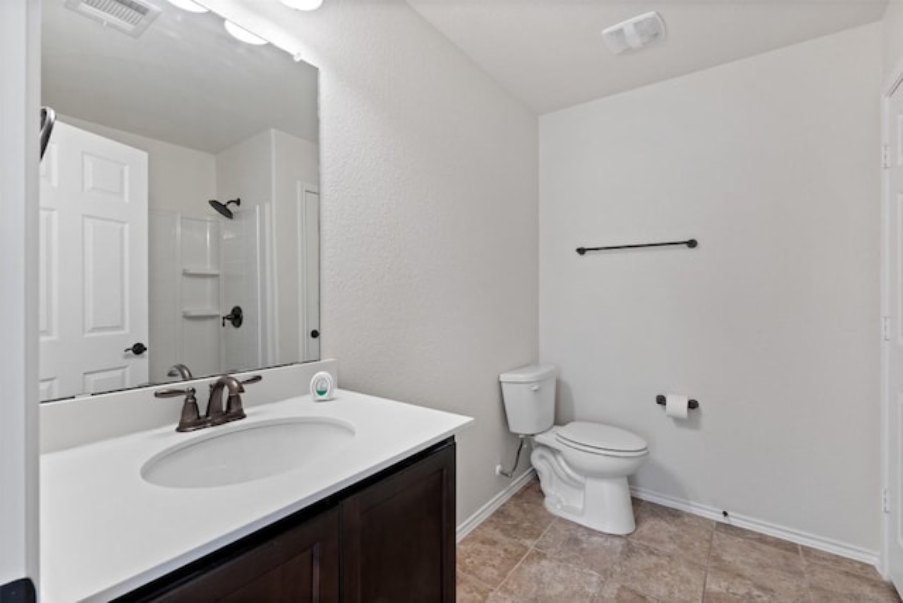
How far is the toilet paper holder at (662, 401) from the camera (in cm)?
222.9
